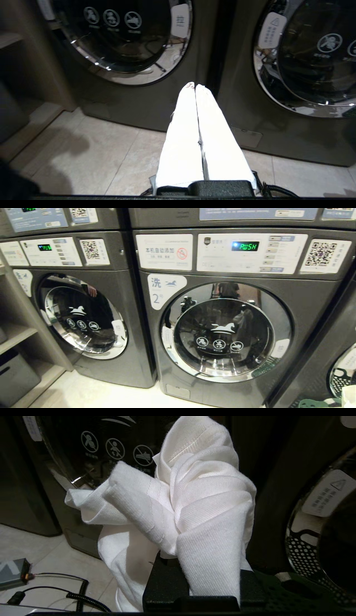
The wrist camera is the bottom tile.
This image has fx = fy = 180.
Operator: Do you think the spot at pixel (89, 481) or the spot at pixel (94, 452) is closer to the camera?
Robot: The spot at pixel (94, 452).
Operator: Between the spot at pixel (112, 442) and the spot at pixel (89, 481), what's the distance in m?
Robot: 0.17 metres.
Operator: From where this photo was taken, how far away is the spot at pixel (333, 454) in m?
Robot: 0.30 metres.
